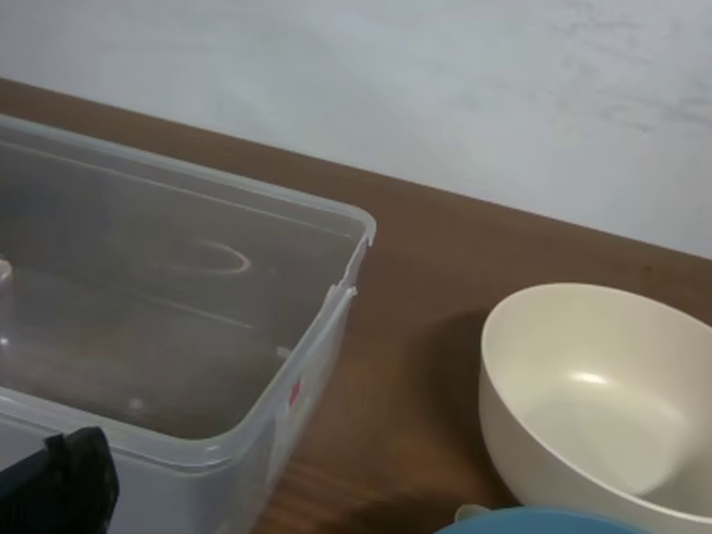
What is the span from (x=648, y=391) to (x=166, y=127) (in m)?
0.547

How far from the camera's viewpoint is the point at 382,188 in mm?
614

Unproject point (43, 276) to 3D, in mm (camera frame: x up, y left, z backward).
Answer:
(-6, 206, -410)

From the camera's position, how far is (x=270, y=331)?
0.384 metres

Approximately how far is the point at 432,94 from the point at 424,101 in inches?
0.43

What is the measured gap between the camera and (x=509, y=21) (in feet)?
1.736

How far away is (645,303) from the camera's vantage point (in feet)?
1.169

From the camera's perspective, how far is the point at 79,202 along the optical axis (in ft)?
1.231

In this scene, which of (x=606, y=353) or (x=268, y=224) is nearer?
(x=268, y=224)

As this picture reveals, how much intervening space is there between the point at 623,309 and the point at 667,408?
6.6 centimetres

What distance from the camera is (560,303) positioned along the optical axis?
361 mm

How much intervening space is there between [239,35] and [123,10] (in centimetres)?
13.4

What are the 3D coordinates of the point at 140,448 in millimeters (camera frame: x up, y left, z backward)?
(-55, 65, -188)

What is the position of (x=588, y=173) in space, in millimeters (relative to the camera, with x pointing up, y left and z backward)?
(93, -232, -573)

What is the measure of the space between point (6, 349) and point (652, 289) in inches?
19.21

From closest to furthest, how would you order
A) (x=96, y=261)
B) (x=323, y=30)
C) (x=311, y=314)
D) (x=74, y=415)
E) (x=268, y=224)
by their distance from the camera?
(x=74, y=415) < (x=268, y=224) < (x=311, y=314) < (x=96, y=261) < (x=323, y=30)

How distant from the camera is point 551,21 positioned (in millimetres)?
518

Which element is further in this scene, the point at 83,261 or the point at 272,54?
the point at 272,54

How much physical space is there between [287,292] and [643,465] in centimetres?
23.1

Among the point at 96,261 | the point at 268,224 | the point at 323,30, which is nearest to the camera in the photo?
the point at 268,224

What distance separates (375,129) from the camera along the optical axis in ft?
2.036

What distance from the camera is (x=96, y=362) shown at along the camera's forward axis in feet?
1.152
